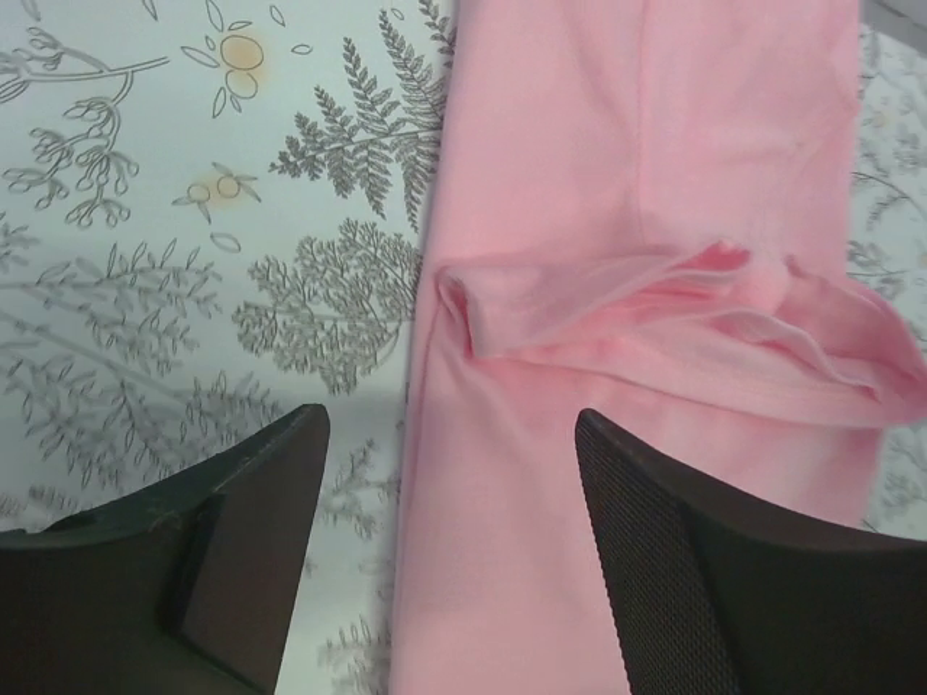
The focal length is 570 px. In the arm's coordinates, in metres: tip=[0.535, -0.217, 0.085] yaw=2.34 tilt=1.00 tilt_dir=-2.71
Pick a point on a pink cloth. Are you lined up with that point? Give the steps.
Pink cloth: pixel (587, 300)
Going straight down, the gripper lands at: (377, 409)
Gap right in the image: about 0.060 m
Gap up in the image: about 0.038 m
Image right, in the arm's axes = (cos(yaw), sin(yaw)) = (cos(2.34), sin(2.34)) = (-0.696, 0.718)
Image up, in the arm's axes = (-sin(yaw), cos(yaw)) = (-0.718, -0.696)
Move = gap right * image right + gap up * image up = 0.060 * (-0.696, 0.718) + 0.038 * (-0.718, -0.696) = (-0.069, 0.017) m
New position = tip + move = (0.535, -0.217) + (-0.069, 0.017) = (0.466, -0.200) m
Distance to move = sqrt((-0.069)^2 + 0.017^2) = 0.071 m
Lined up (within 0.02 m)? 0.071 >= 0.02, so no
